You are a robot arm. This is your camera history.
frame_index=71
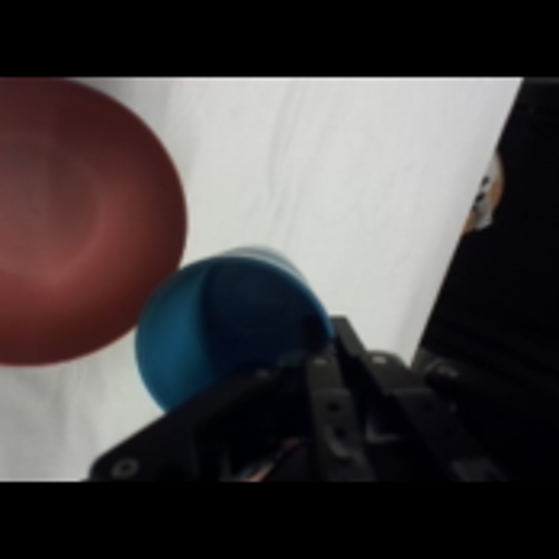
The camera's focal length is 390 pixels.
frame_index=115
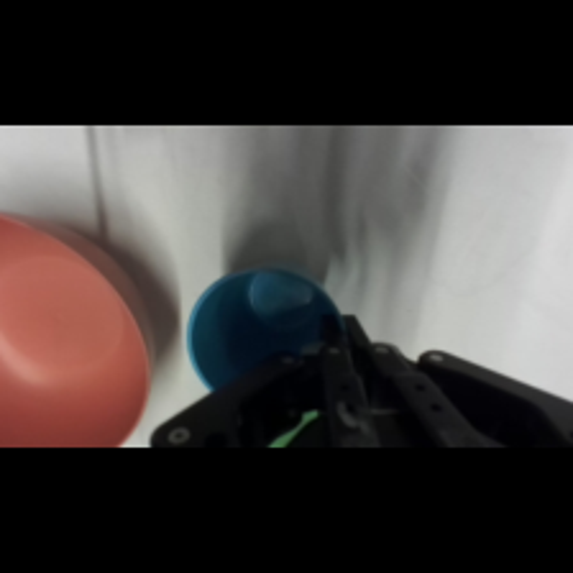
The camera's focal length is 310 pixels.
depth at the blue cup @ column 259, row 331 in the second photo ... 0.211m
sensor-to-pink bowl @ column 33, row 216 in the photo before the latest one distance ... 0.261m
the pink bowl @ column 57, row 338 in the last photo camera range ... 0.230m
